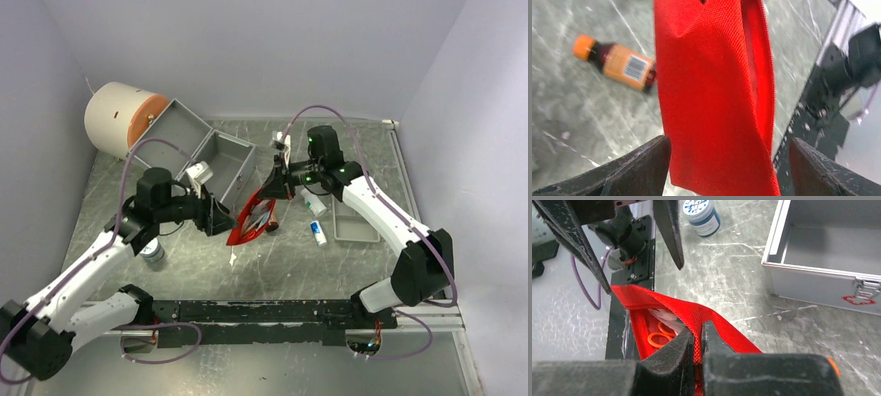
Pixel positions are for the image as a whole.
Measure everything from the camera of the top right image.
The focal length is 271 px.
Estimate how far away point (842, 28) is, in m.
0.655
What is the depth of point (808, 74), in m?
0.543
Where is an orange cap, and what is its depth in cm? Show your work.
Location: (584, 47)
Opposite edges: (578, 56), (587, 36)
Size in the image = √((587 - 578)² + (56 - 36)²) = 22 px
Actual size ≈ 2.7 cm
Depth = focal length · actual size / size in the image = 271 · 2.7 / 22 = 33.3 cm
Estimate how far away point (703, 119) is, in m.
0.187
